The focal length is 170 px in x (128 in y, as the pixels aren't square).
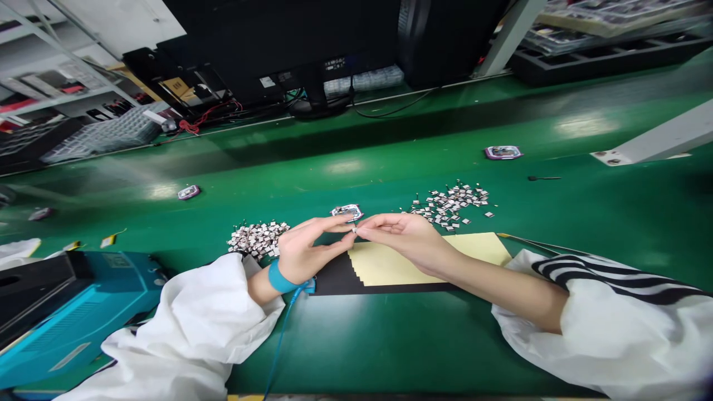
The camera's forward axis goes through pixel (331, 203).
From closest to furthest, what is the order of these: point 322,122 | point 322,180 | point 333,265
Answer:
point 333,265 → point 322,180 → point 322,122

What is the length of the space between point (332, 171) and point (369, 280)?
0.909ft

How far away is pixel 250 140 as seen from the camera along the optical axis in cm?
69.5

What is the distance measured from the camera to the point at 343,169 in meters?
0.37

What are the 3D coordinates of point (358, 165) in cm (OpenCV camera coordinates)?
(5.8, -11.1, 37.5)

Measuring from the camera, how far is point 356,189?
331 millimetres

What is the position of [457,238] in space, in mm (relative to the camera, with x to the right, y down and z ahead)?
(180, 66, 247)

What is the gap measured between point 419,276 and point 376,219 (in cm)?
12.5

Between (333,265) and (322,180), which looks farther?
(322,180)

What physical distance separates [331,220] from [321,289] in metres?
0.14

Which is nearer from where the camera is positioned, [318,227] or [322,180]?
[318,227]

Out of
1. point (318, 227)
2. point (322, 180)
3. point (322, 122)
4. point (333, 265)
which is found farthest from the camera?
point (322, 122)

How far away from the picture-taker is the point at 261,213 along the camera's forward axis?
0.33 meters

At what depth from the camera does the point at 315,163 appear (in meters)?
0.41

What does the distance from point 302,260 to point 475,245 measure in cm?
23.8

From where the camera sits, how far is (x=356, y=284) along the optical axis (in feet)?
0.76

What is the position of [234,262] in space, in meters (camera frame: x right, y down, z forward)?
(-0.126, 0.100, 0.223)

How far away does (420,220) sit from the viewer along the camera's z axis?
192mm

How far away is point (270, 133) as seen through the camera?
25.43 inches

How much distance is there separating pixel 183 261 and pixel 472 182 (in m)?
0.53

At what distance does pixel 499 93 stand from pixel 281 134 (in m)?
0.64

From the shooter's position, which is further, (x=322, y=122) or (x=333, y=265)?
(x=322, y=122)

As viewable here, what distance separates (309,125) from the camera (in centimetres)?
58.8
